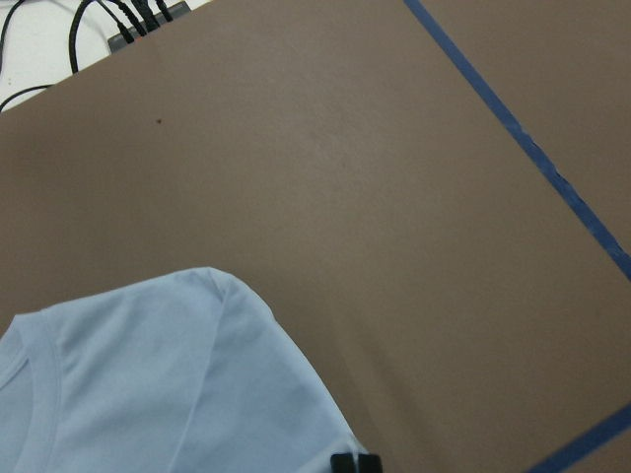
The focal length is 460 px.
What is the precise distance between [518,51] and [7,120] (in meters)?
0.395

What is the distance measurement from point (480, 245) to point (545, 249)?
4.0 cm

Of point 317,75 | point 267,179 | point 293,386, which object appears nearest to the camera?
point 293,386

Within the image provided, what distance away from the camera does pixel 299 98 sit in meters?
0.339

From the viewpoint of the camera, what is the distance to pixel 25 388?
293mm

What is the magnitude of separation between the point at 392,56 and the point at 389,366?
224 millimetres

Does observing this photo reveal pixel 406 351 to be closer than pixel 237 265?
Yes

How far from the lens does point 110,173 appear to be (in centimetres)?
33.5

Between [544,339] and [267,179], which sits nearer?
[544,339]

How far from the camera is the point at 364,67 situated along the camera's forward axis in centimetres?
34.2

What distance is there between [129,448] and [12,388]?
9.1 centimetres

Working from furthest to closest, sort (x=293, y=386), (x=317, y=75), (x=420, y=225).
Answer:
(x=317, y=75) > (x=420, y=225) > (x=293, y=386)

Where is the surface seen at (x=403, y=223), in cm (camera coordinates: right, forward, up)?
(5.8, 30.3, 0.8)

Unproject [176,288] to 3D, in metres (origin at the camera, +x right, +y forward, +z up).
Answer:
(-0.093, 0.303, -0.035)

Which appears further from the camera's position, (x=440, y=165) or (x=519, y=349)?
(x=440, y=165)

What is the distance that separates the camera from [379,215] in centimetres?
30.6

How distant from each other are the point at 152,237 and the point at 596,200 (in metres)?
0.297

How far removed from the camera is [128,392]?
11.24 inches

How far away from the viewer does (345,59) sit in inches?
13.61

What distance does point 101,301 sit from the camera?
0.305 meters

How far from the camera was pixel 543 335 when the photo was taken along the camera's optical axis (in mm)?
272

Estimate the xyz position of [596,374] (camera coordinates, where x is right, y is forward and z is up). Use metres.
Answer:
(0.162, 0.263, -0.081)

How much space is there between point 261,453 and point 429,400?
10.2cm
